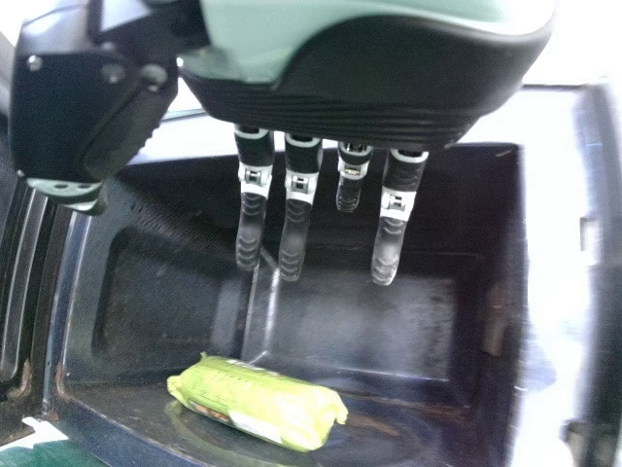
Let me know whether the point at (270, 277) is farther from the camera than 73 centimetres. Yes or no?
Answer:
no
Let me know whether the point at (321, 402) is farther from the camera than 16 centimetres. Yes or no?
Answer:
yes
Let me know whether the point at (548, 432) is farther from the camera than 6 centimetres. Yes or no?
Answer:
yes
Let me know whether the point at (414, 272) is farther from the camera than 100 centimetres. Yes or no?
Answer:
no
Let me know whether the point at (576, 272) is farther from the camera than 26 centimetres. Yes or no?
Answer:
no
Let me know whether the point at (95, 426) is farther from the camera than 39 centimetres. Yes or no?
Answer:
no
